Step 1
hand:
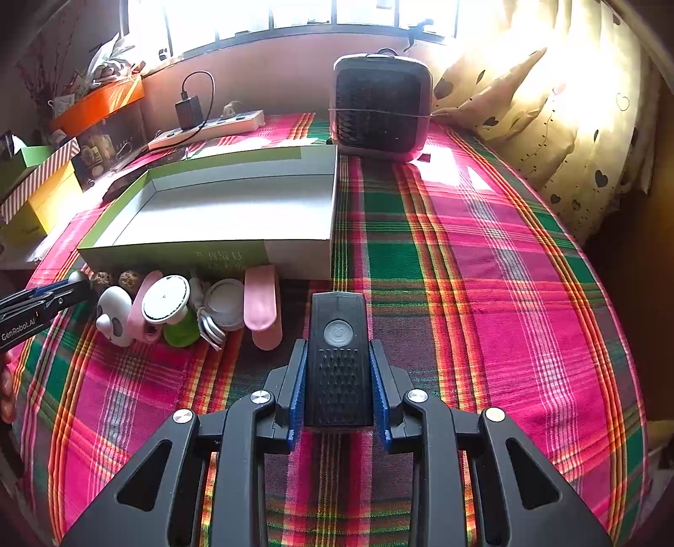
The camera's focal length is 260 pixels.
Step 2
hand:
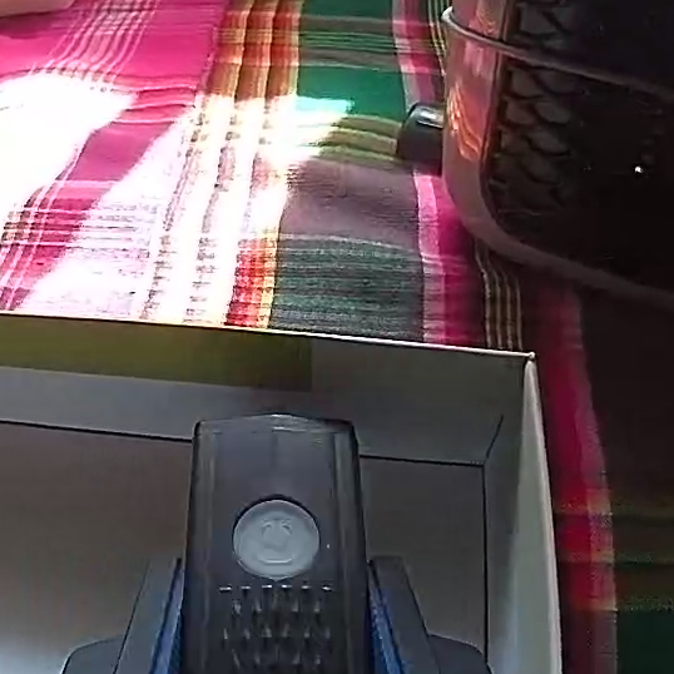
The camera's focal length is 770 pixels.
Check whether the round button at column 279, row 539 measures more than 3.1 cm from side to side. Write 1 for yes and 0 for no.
0
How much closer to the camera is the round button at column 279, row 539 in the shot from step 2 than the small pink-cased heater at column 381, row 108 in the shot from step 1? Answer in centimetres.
12.0 cm
